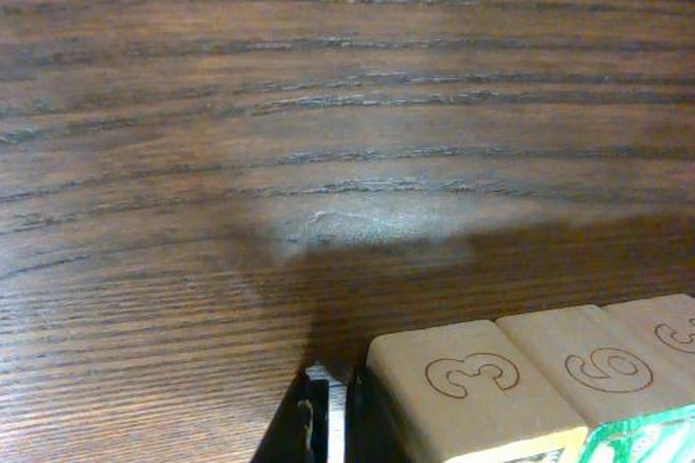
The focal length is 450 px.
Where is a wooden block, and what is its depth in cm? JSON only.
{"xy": [494, 431], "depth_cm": 7.6}
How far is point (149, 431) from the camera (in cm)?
9.2
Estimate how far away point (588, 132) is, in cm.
8.5
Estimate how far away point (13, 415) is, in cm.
8.1
